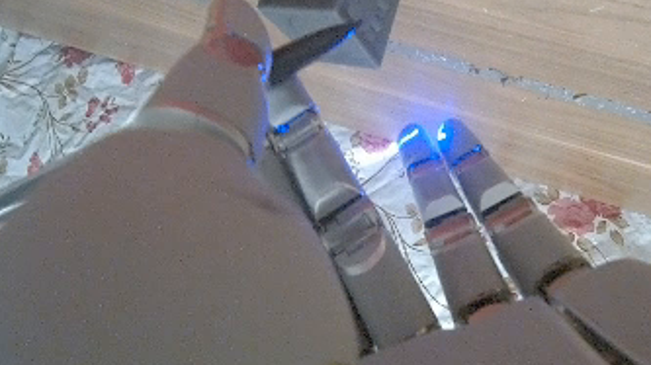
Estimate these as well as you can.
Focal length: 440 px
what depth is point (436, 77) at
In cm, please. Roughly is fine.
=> 38cm, roughly.
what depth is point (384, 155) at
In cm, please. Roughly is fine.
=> 62cm, roughly.
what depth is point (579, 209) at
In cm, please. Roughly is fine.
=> 53cm, roughly.
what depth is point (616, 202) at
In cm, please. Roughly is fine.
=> 50cm, roughly.
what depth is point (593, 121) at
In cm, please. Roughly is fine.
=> 34cm, roughly.
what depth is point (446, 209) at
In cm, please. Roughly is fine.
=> 14cm, roughly.
